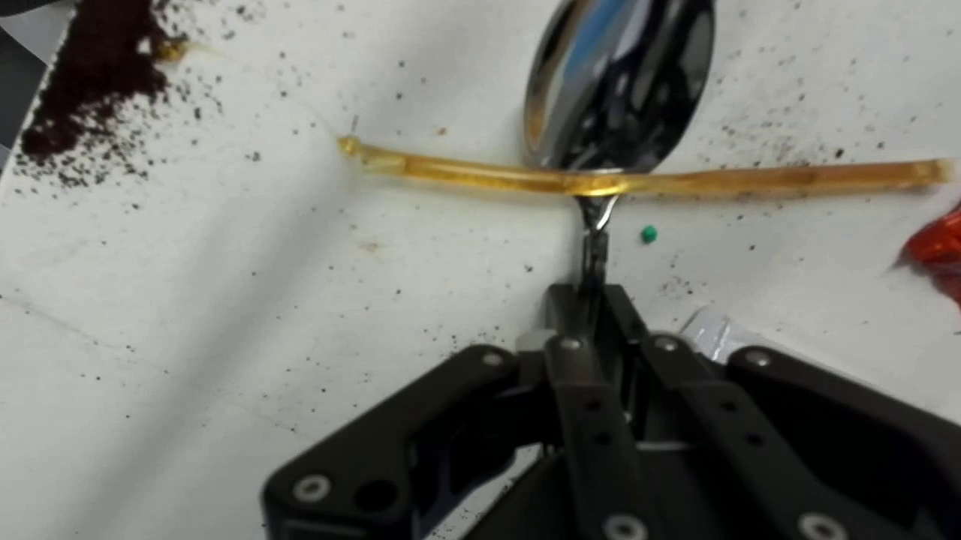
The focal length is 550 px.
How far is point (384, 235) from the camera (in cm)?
15.7
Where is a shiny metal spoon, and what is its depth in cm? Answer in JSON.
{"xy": [622, 62], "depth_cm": 12.5}
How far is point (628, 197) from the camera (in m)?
0.155
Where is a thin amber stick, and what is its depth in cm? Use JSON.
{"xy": [872, 177], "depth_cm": 15.5}
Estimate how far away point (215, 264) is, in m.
0.158
